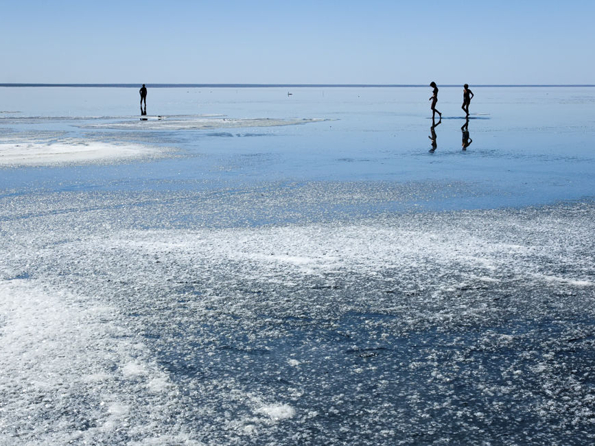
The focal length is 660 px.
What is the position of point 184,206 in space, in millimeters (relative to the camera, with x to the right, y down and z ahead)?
(-1529, -218, 8874)

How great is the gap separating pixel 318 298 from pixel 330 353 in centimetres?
105

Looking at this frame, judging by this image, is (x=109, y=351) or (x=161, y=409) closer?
(x=161, y=409)

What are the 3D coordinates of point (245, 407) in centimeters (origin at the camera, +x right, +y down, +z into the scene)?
(-26, 92, 325)

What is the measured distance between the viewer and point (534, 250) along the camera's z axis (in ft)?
20.8

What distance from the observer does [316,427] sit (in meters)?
3.08

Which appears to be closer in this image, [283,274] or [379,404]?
[379,404]

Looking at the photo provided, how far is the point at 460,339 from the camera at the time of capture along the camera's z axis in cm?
417

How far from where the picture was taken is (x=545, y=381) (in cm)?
356

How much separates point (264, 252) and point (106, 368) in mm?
2748

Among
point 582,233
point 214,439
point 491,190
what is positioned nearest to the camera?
point 214,439

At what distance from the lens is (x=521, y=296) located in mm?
5005

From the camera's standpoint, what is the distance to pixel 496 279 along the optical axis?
17.8ft

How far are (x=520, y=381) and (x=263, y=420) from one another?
1432 millimetres

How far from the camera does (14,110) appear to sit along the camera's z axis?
40.1m

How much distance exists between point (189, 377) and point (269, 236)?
137 inches

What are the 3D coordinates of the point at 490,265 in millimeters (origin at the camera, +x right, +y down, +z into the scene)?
(1712, 381, 5837)

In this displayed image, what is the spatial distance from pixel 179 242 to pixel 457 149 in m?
11.3

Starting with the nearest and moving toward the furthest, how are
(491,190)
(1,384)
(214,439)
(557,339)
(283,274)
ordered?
(214,439)
(1,384)
(557,339)
(283,274)
(491,190)

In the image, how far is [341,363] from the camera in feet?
12.4

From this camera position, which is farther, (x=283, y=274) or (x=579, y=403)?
(x=283, y=274)

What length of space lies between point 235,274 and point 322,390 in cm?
228

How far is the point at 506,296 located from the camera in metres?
5.01
